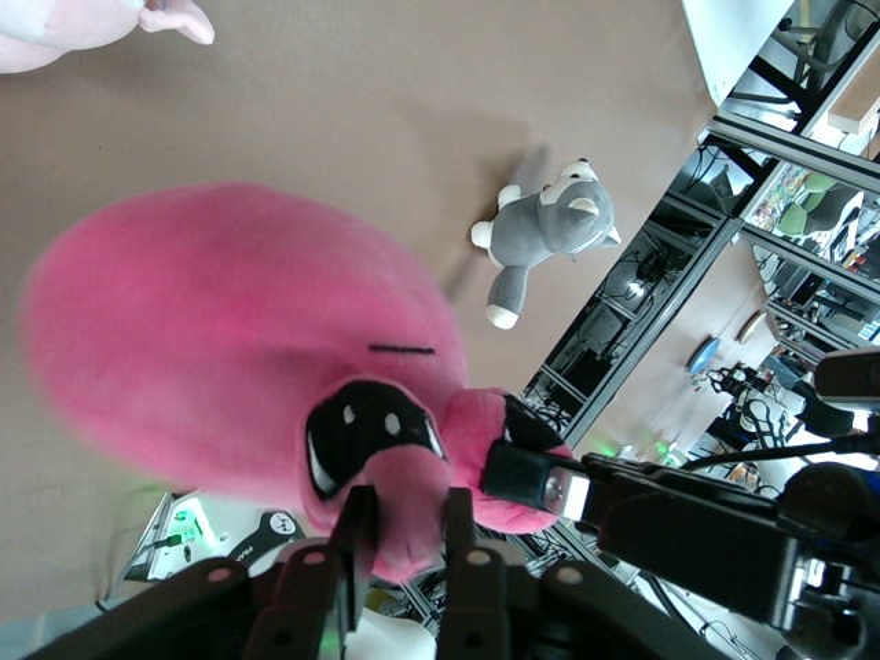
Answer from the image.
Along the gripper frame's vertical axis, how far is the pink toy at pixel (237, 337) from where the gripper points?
5.8 centimetres up

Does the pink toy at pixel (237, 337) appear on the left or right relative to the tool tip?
left

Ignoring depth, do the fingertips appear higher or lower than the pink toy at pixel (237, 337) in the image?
lower

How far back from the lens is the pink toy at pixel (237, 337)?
approximately 20.3 centimetres

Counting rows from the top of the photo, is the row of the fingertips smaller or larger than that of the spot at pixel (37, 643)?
smaller

